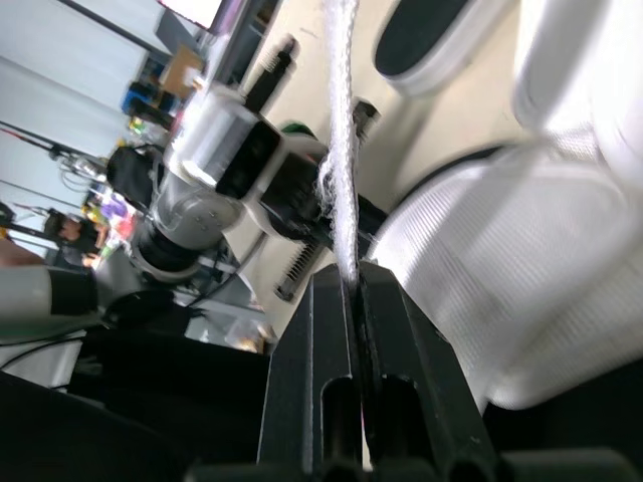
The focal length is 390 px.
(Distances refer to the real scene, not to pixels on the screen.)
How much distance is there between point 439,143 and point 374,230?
6.7 cm

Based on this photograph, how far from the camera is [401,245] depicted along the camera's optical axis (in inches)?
6.51

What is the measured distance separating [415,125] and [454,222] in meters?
0.134

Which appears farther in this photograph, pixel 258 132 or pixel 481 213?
pixel 258 132

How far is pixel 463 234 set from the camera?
136mm

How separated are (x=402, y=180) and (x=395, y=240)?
0.293ft

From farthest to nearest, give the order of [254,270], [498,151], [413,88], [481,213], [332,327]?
[254,270], [413,88], [498,151], [481,213], [332,327]

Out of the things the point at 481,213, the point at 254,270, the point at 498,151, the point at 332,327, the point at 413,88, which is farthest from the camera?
the point at 254,270

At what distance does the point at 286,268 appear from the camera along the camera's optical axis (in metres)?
0.323

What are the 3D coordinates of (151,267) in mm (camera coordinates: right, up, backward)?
(-141, -18, -327)

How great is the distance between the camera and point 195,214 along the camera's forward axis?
0.284 meters

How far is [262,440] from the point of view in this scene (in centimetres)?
5.6

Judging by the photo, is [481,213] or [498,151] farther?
[498,151]

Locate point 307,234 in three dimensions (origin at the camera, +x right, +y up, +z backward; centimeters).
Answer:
(-0.7, 0.6, -21.9)

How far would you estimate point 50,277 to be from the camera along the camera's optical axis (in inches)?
13.32

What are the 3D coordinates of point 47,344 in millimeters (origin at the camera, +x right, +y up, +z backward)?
(-236, -85, -338)

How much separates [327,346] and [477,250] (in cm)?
8.1

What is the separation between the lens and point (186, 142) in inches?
7.26

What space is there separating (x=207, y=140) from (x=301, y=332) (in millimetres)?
138

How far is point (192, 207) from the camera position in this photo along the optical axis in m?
0.279

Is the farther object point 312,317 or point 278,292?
point 278,292

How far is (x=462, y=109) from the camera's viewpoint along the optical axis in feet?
0.738
